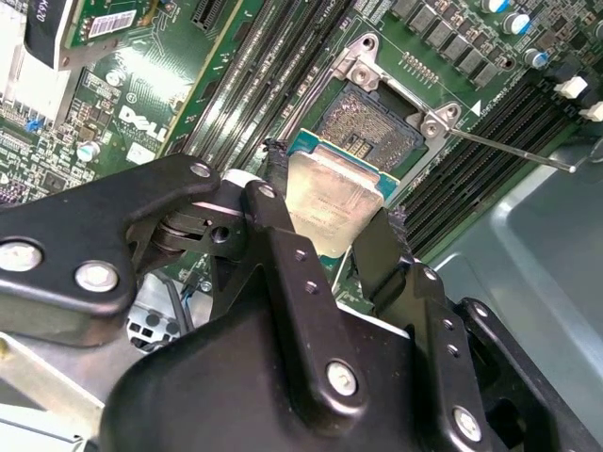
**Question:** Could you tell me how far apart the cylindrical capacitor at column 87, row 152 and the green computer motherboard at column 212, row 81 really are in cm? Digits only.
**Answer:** 8.3

